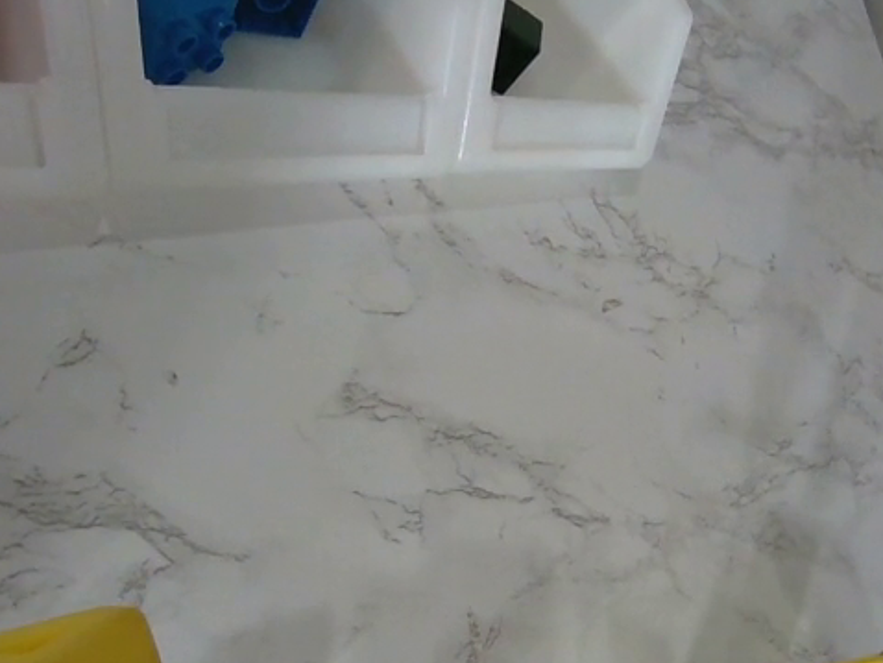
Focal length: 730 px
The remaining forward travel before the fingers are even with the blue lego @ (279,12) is 242 millimetres.
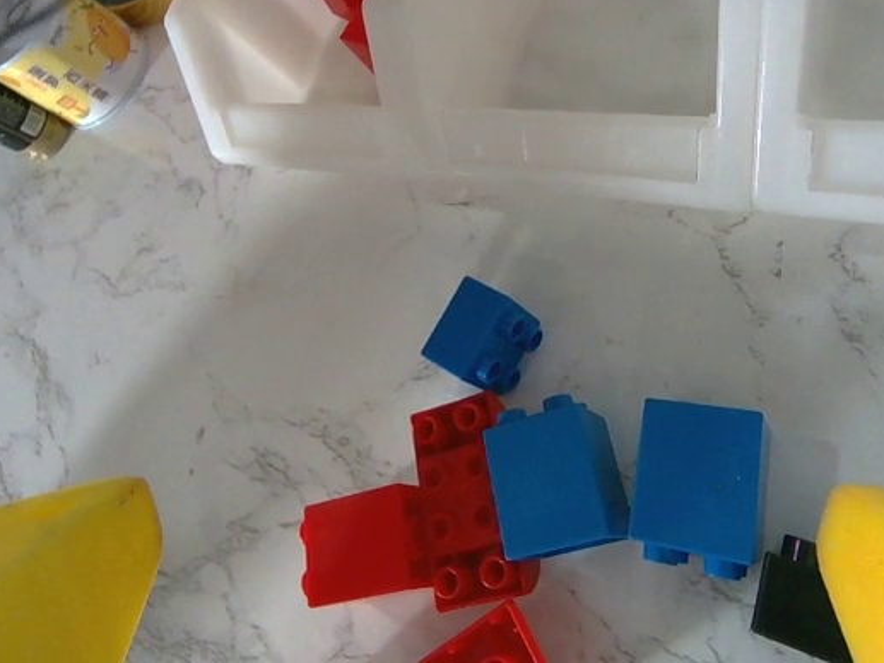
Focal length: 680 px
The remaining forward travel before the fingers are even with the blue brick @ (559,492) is 77 millimetres.
